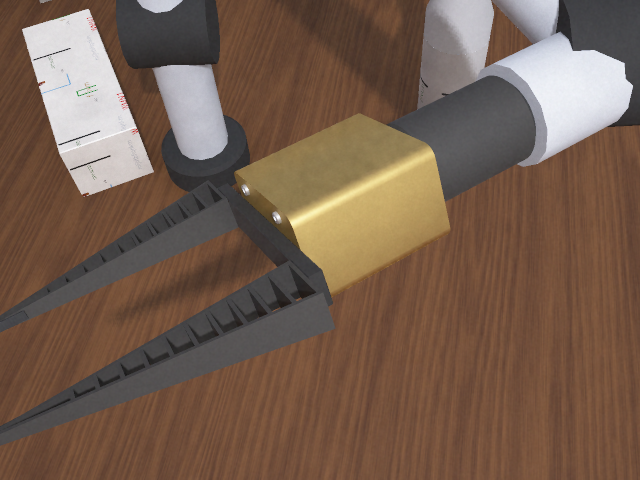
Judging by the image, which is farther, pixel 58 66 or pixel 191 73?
pixel 58 66

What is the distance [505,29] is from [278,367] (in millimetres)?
489

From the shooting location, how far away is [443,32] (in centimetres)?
60.3

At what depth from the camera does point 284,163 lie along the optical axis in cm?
28.6

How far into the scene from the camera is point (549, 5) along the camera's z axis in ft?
1.039

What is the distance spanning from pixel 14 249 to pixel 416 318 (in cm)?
38.8

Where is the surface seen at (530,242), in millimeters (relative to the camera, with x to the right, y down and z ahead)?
(194, 2, 637)

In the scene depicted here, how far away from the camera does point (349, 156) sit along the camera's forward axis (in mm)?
274

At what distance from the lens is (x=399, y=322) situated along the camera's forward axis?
23.53 inches

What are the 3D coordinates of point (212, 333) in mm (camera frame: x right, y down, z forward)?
(-38, 33, 243)

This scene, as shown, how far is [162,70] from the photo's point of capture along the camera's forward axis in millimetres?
579

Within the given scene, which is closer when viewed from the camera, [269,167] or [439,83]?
[269,167]

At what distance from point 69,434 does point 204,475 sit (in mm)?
118

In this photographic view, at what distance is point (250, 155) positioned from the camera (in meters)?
0.716

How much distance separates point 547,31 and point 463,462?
1.104ft

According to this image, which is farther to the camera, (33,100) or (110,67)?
(33,100)

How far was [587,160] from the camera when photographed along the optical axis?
68.8 centimetres

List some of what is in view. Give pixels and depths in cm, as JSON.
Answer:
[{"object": "box", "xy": [85, 104], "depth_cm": 67.6}]
